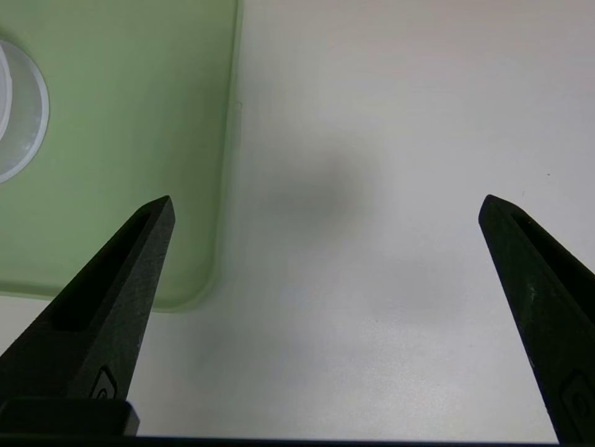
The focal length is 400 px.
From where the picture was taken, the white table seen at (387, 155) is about 10.3 in away.
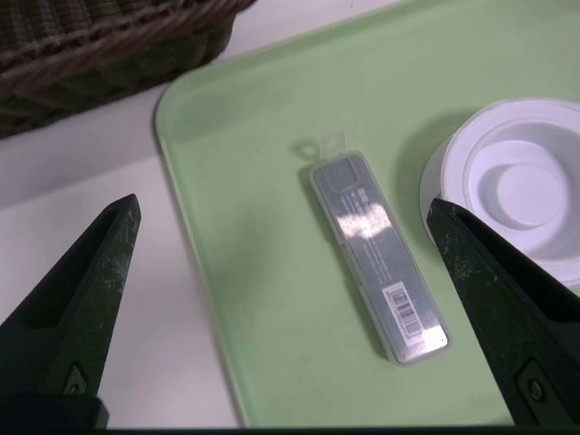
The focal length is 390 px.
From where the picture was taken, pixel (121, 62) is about 7.9 in away.
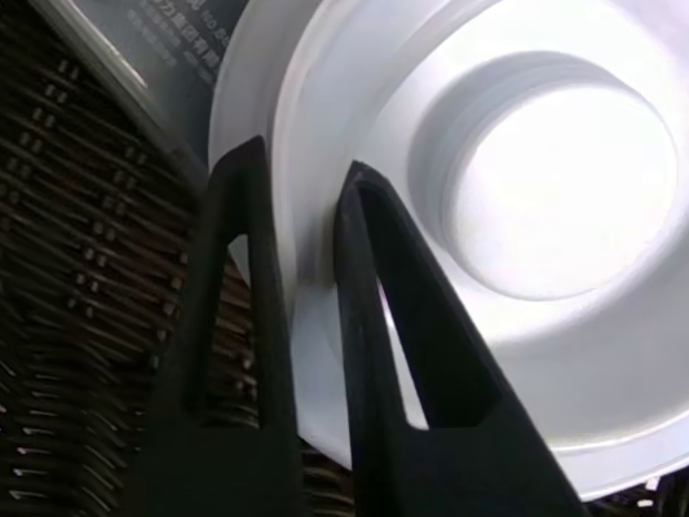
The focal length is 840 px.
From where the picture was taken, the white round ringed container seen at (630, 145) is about 6.7 in away.
